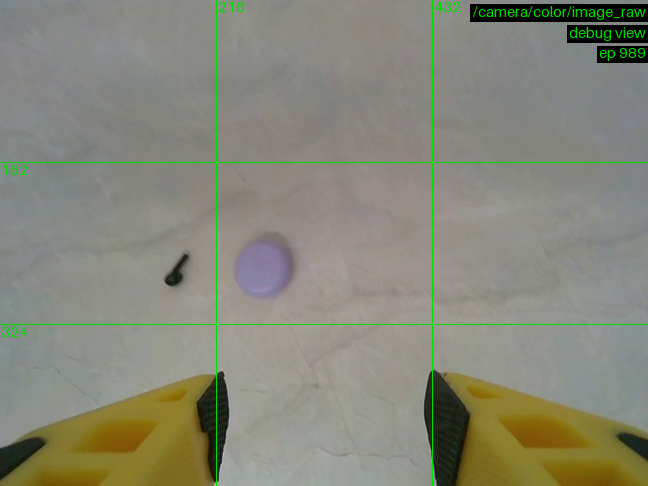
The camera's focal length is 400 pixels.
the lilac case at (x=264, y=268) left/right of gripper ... left
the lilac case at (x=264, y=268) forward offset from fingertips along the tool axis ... 223 mm
